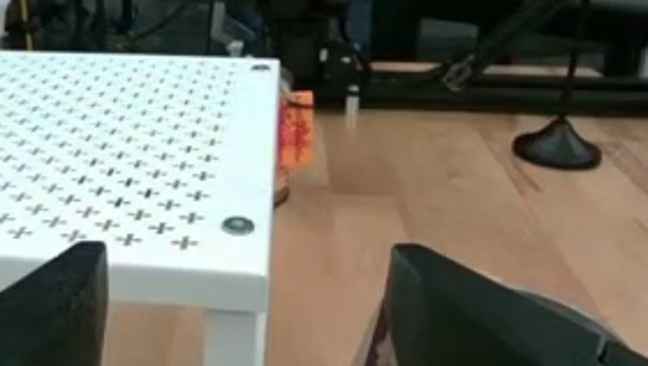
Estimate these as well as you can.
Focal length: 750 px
(1) Checking: how far is the spot at (93, 364) from the spot at (484, 158)?
[A] 59.6 cm [B] 41.5 cm
Solution: A
(2) Need depth of the spot at (133, 311) from the camera.
[A] 41.0 cm [B] 62.4 cm
Solution: A
(3) Depth estimate for the spot at (387, 193), please.
[A] 58.4 cm [B] 109.8 cm
Solution: A
(4) farther from camera: the spot at (621, 56) than the spot at (93, 364)?
[A] No [B] Yes
Solution: B
(5) How far back from the lens is the spot at (484, 158)?
[A] 66.5 cm [B] 30.3 cm [C] 6.3 cm [D] 13.9 cm
Solution: A
(6) Which one's nearer, the spot at (433, 17) or the spot at (519, 276)?
[A] the spot at (433, 17) [B] the spot at (519, 276)
Solution: B
